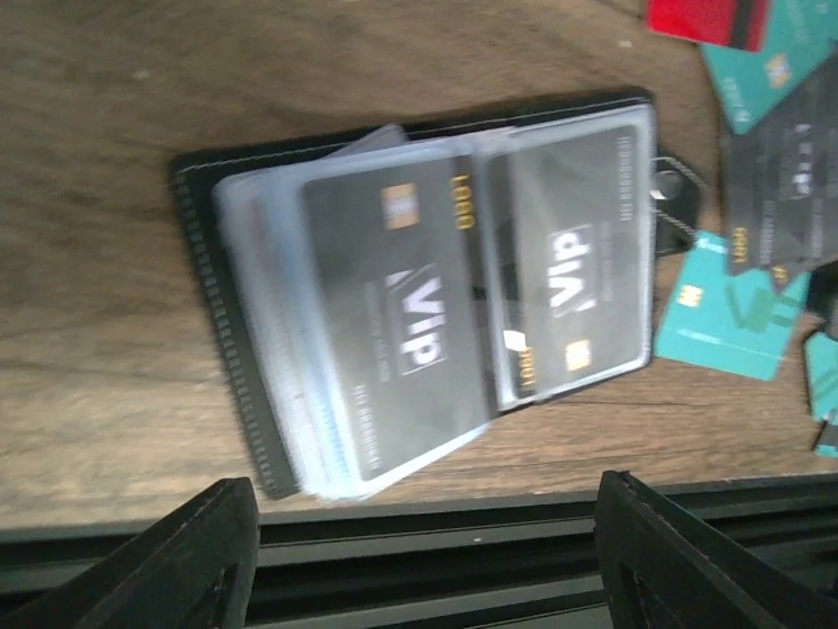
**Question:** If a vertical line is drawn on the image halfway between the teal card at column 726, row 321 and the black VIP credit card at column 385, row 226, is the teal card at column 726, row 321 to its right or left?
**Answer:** right

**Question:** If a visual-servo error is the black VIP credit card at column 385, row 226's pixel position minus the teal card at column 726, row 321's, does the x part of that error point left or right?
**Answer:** left

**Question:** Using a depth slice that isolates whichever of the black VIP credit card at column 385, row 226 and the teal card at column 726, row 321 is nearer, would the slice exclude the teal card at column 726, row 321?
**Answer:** yes

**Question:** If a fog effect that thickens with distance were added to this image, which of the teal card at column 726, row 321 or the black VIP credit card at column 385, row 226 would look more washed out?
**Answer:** the teal card

